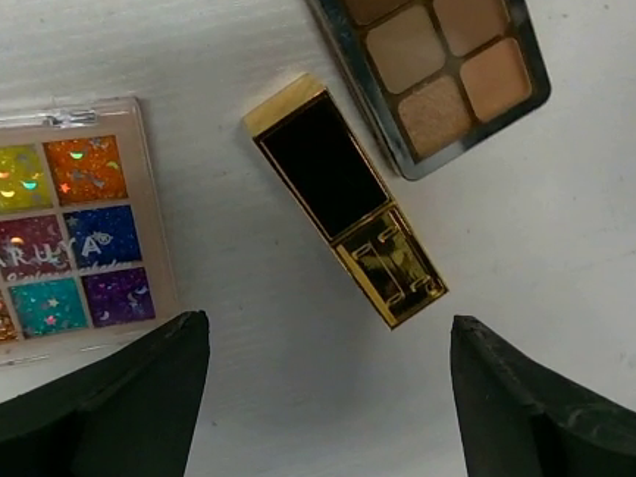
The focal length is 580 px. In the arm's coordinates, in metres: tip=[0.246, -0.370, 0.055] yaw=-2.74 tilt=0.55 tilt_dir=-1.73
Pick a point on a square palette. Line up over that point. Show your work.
Square palette: pixel (19, 234)
Spot straight below the gripper: (293, 266)
Gap right in the image ≈ -0.074 m
Gap up in the image ≈ 0.020 m
Image right, in the arm's axes = (cos(yaw), sin(yaw)) = (cos(-2.74), sin(-2.74)) = (-0.920, -0.391)
Image up, in the arm's axes = (-sin(yaw), cos(yaw)) = (0.391, -0.920)
Move = gap right × image right + gap up × image up = -0.074 × (-0.920, -0.391) + 0.020 × (0.391, -0.920) = (0.076, 0.011) m
Goal = tip + move = (0.246, -0.370) + (0.076, 0.011) = (0.322, -0.359) m
Length of the move = √(0.076² + 0.011²) = 0.077 m
Lined up to begin with (within 0.02 m)? 0.077 ≥ 0.02, so no
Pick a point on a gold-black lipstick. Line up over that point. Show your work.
Gold-black lipstick: pixel (345, 201)
Spot straight below the gripper: (293, 266)
Gap right in the image ≈ 0.011 m
Gap up in the image ≈ 0.027 m
Image right, in the arm's axes = (cos(yaw), sin(yaw)) = (cos(-2.74), sin(-2.74)) = (-0.920, -0.391)
Image up, in the arm's axes = (-sin(yaw), cos(yaw)) = (0.391, -0.920)
Move = gap right × image right + gap up × image up = 0.011 × (-0.920, -0.391) + 0.027 × (0.391, -0.920) = (0.000, -0.029) m
Goal = tip + move = (0.246, -0.370) + (0.000, -0.029) = (0.246, -0.399) m
Length of the move = √(0.000² + (-0.029)²) = 0.029 m
Lined up to begin with (within 0.02 m)? 0.029 ≥ 0.02, so no
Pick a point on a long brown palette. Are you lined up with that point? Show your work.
Long brown palette: pixel (426, 22)
Spot straight below the gripper: (293, 266)
Gap right in the image ≈ 0.038 m
Gap up in the image ≈ 0.072 m
Image right, in the arm's axes = (cos(yaw), sin(yaw)) = (cos(-2.74), sin(-2.74)) = (-0.920, -0.391)
Image up, in the arm's axes = (-sin(yaw), cos(yaw)) = (0.391, -0.920)
Move = gap right × image right + gap up × image up = 0.038 × (-0.920, -0.391) + 0.072 × (0.391, -0.920) = (-0.007, -0.081) m
Goal = tip + move = (0.246, -0.370) + (-0.007, -0.081) = (0.239, -0.451) m
Length of the move = √((-0.007)² + (-0.081)²) = 0.081 m
Lined up (within 0.02 m)? 0.081 ≥ 0.02, so no
